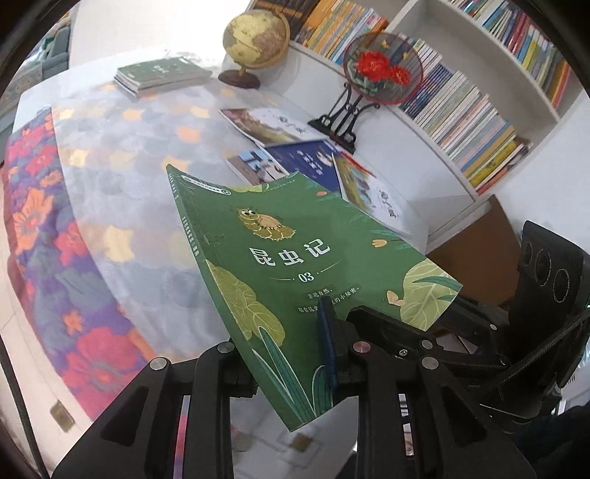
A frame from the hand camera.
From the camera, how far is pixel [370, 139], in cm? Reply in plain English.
That's 55.4 cm.
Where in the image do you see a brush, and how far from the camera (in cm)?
I can't tell, because I don't see any brush.
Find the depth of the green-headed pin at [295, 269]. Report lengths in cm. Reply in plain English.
I can't spot any green-headed pin.
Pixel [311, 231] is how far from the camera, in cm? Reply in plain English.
About 19.1 cm.
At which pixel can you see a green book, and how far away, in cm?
[295, 258], 16.3 cm
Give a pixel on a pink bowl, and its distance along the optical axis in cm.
There isn't a pink bowl in this view.
